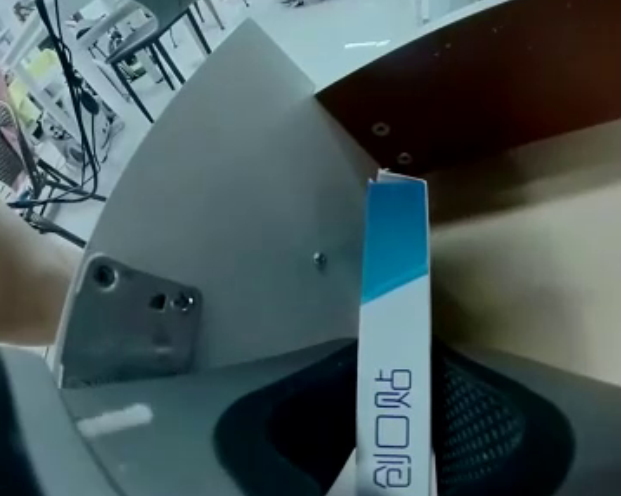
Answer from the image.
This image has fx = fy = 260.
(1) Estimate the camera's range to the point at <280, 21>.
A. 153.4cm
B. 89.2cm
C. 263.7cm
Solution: A
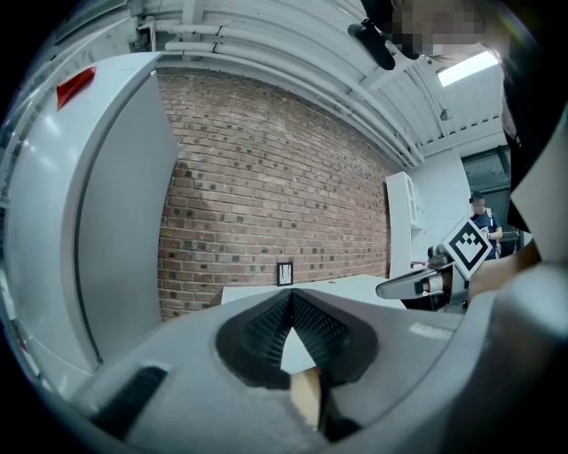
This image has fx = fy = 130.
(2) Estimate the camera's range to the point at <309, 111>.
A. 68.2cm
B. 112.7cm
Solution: B
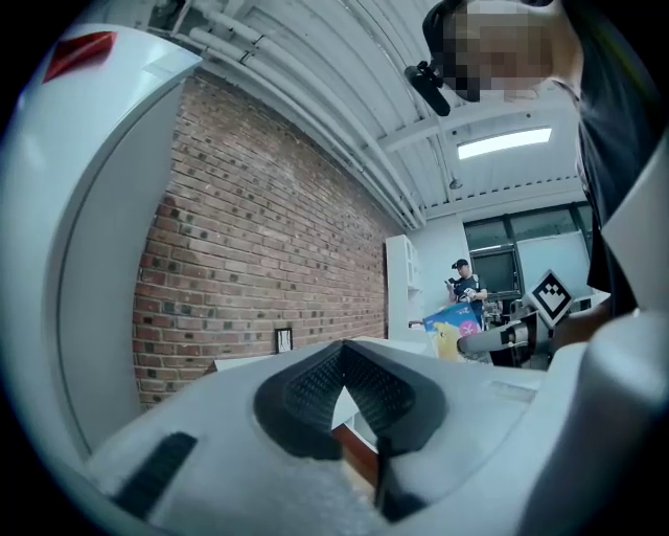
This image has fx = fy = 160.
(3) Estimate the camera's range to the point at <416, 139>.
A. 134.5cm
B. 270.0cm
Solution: A
